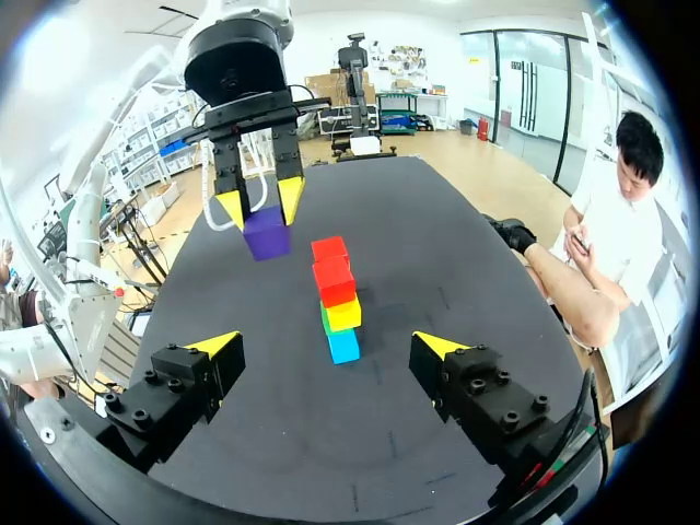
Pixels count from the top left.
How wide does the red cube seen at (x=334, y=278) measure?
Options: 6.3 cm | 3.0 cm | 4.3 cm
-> 3.0 cm
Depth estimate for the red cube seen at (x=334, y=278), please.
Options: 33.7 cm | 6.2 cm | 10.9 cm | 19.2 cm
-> 19.2 cm
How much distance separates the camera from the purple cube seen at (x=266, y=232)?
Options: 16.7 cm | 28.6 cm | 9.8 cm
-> 16.7 cm
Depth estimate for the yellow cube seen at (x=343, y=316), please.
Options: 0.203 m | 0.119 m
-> 0.203 m
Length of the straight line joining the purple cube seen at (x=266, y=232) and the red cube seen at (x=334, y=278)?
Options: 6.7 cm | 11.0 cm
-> 6.7 cm
